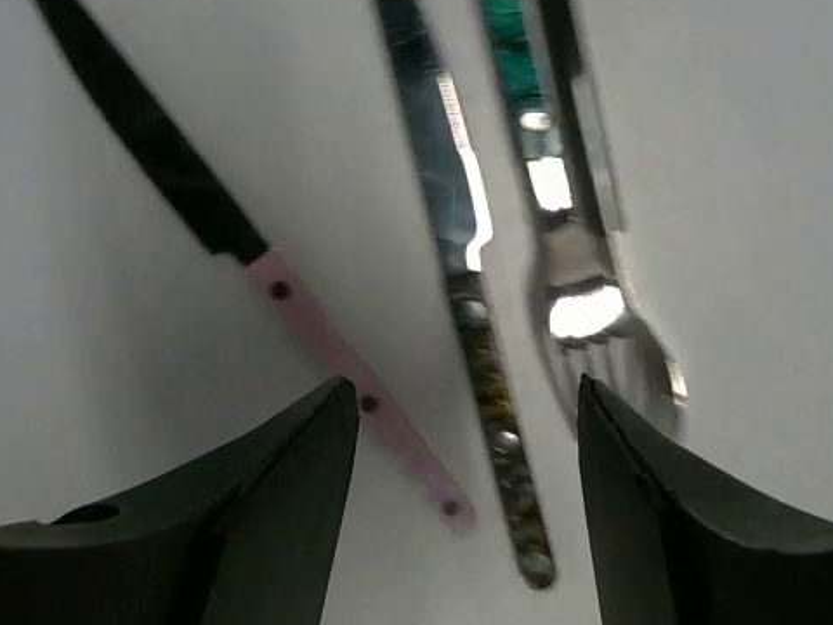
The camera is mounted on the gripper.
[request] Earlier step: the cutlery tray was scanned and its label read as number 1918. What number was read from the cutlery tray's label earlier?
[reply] The label number read earlier was 1918.
[request] Which way should I jog the tool to line it up with the pink-handled knife seen at (243, 247), left or right?
[reply] left
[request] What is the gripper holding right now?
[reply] Nothing, it looks empty
[request] how far away is the dark-handled silver knife seen at (459, 257) from the camera in this shot
[reply] 22.6 centimetres
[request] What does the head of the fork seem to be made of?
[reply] Shiny metal
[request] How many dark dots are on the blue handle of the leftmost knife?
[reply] The leftmost knife's handle is pink, not blue, and it has three dark dots.
